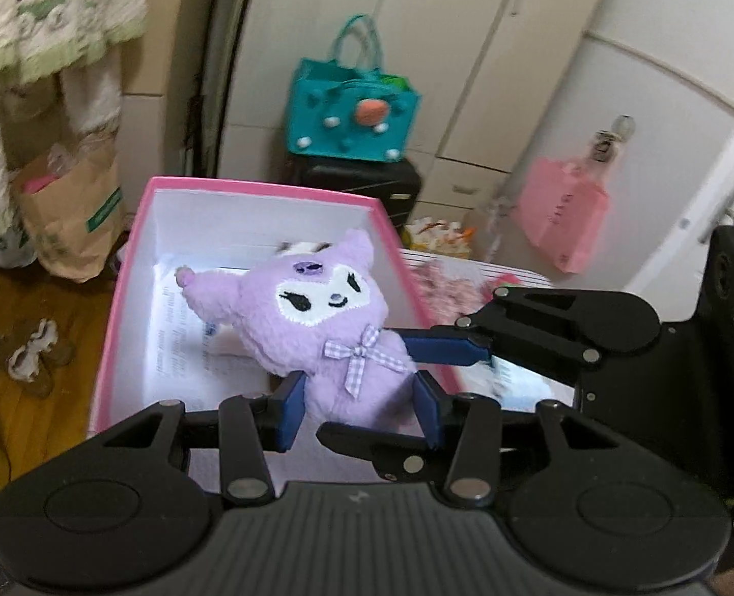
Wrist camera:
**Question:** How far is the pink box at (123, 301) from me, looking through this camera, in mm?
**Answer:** That's 191 millimeters.

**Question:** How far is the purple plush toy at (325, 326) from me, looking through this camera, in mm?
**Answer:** That's 156 millimeters.

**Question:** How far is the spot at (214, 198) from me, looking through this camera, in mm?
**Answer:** That's 296 millimeters.

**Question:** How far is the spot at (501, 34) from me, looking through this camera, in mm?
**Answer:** That's 866 millimeters.

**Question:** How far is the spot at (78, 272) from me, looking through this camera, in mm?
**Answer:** That's 793 millimeters.

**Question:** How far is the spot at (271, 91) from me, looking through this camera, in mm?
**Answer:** That's 862 millimeters.

